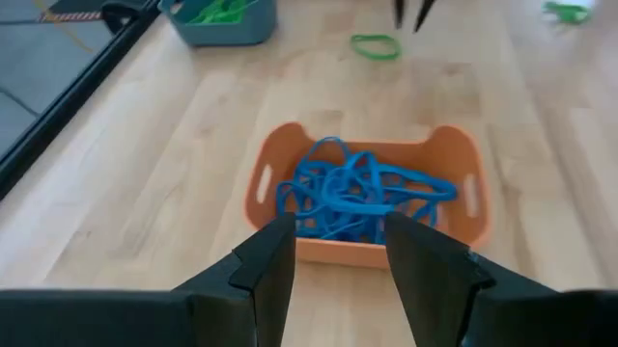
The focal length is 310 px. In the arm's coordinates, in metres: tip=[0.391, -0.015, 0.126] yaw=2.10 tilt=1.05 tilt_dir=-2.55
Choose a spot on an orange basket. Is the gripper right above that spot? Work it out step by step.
Orange basket: at (445, 157)
Spot straight below the gripper: (349, 328)
Error right in the picture ≈ 0.082 m
Error up in the picture ≈ 0.107 m
Picture right, in the arm's axes = (cos(yaw), sin(yaw)) = (cos(2.10), sin(2.10)) = (-0.505, 0.863)
Picture up, in the arm's axes = (-sin(yaw), cos(yaw)) = (-0.863, -0.505)
Move = error right × picture right + error up × picture up = 0.082 × (-0.505, 0.863) + 0.107 × (-0.863, -0.505) = (-0.134, 0.017) m
New position = tip + move = (0.391, -0.015) + (-0.134, 0.017) = (0.257, 0.002) m
Distance to move = √((-0.134)² + 0.017²) = 0.135 m
Lined up (within 0.02 m)? 0.135 ≥ 0.02, so no
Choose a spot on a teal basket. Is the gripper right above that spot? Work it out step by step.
Teal basket: at (247, 28)
Spot straight below the gripper: (349, 328)
Error right in the picture ≈ -0.106 m
Error up in the picture ≈ 0.364 m
Picture right, in the arm's axes = (cos(yaw), sin(yaw)) = (cos(2.10), sin(2.10)) = (-0.505, 0.863)
Picture up, in the arm's axes = (-sin(yaw), cos(yaw)) = (-0.863, -0.505)
Move = error right × picture right + error up × picture up = -0.106 × (-0.505, 0.863) + 0.364 × (-0.863, -0.505) = (-0.261, -0.275) m
New position = tip + move = (0.391, -0.015) + (-0.261, -0.275) = (0.130, -0.290) m
Distance to move = √((-0.261)² + (-0.275)²) = 0.379 m
Lined up (within 0.02 m)? 0.379 ≥ 0.02, so no
